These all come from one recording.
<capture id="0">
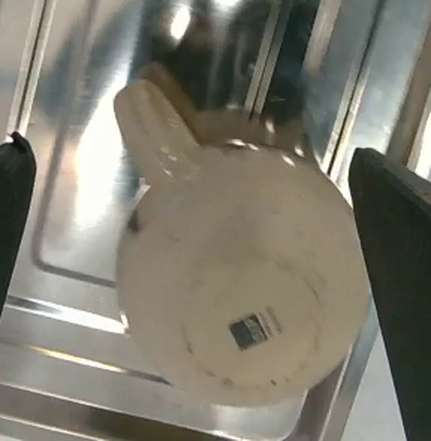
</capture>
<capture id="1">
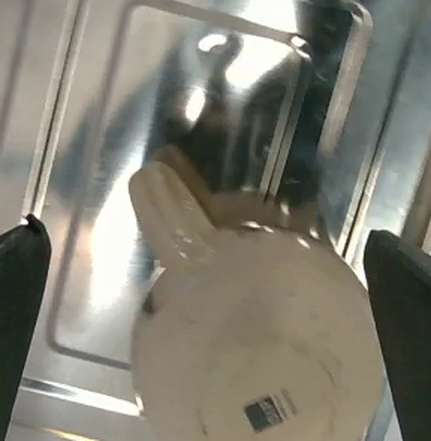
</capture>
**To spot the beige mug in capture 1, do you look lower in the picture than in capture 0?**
yes

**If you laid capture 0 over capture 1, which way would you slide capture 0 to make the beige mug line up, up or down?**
down

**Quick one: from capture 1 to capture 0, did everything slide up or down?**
up

